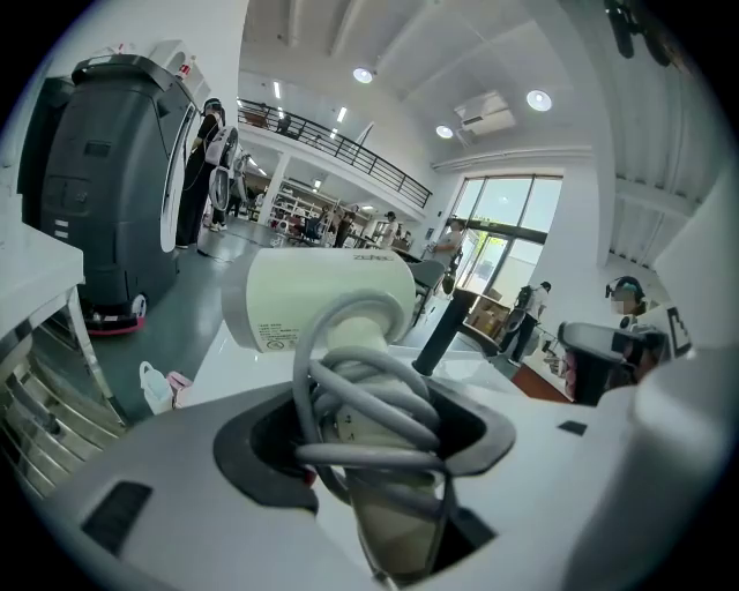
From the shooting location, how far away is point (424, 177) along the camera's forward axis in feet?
18.599

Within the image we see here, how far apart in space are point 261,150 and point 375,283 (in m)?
6.667

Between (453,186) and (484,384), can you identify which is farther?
(453,186)

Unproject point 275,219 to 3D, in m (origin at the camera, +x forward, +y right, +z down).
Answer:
(4.381, -2.639, -2.128)

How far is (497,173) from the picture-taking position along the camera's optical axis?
150.70 inches

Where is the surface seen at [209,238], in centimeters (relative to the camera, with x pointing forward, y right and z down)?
(175.9, -208.8, -74.3)

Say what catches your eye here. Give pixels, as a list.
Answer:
- grey cord (373,398)

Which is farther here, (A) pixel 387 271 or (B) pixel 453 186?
(B) pixel 453 186

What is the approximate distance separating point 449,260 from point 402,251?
0.866 m

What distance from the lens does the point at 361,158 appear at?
15.944ft

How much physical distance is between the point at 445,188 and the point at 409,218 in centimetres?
174.1

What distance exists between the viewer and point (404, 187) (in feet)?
18.555

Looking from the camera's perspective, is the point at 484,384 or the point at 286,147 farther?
the point at 286,147

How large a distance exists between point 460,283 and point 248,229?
5613mm

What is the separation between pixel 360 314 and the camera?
95mm

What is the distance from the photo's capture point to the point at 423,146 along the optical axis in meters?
5.054

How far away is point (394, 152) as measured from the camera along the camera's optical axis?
16.781ft

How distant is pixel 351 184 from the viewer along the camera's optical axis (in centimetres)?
517.3
